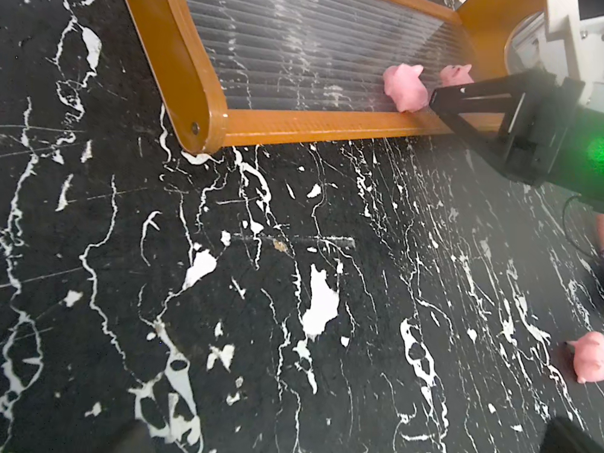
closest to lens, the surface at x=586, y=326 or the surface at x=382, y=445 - the surface at x=382, y=445
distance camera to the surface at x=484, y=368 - 304 millimeters
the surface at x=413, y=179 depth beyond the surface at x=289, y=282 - 117 millimeters
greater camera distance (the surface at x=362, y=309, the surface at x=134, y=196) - the surface at x=362, y=309
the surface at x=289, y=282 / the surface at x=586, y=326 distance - 397 millimeters
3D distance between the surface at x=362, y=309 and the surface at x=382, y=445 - 73 millimeters
